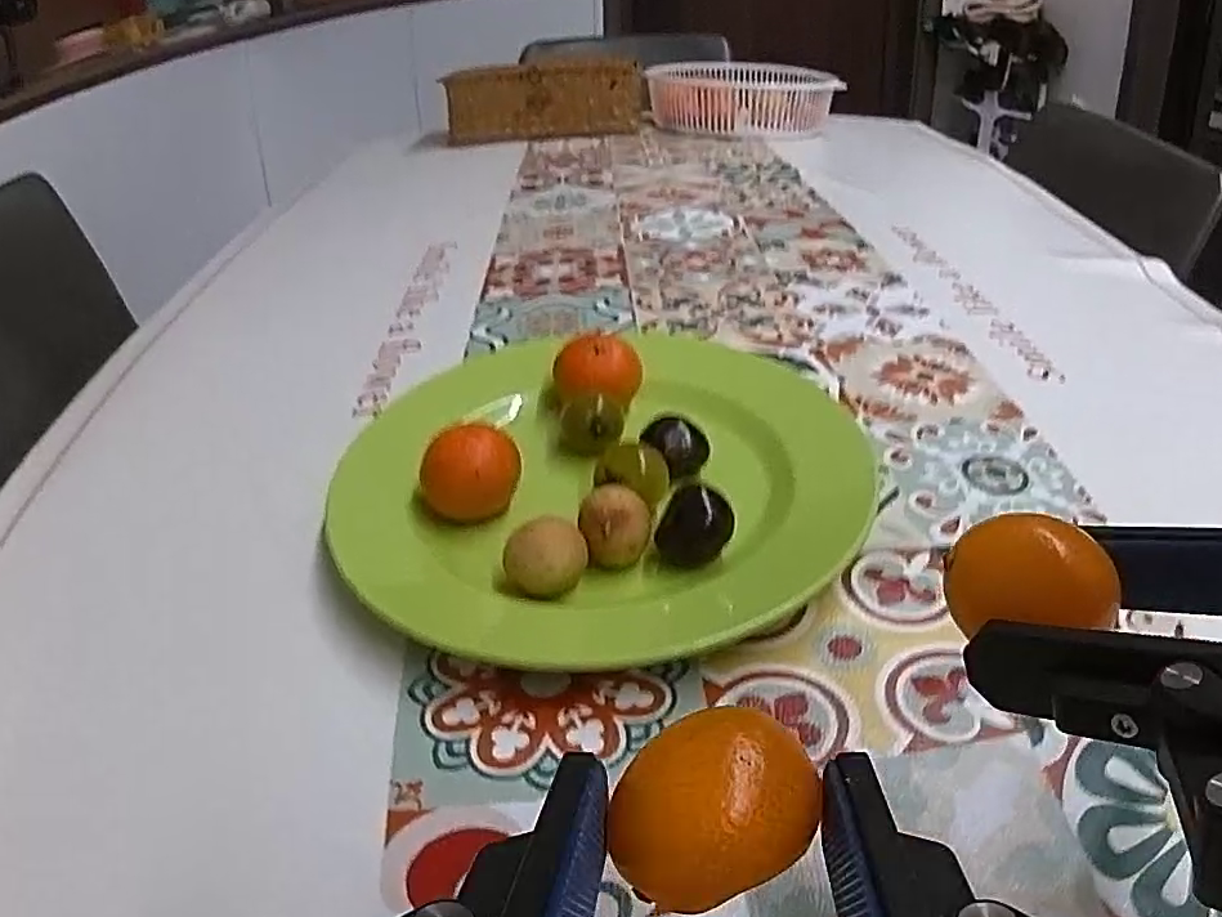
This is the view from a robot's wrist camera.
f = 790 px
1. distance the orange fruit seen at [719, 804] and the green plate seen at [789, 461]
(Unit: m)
0.231m
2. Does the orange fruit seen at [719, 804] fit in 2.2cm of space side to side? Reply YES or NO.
NO
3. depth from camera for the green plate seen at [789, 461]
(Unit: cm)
32.5cm
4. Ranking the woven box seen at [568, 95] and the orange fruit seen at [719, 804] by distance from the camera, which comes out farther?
the woven box
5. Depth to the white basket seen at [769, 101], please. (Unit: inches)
34.6in
